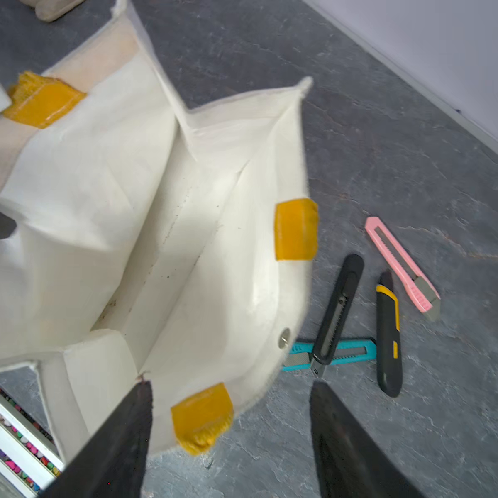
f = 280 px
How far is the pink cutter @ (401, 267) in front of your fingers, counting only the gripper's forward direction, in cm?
roughly 28.5 cm
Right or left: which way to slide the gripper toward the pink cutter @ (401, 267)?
right
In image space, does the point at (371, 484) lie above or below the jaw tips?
below
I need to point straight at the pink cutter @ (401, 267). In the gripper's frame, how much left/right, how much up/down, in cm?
24.8 cm to the right, 12.1 cm down
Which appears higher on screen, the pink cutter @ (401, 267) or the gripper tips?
the pink cutter @ (401, 267)
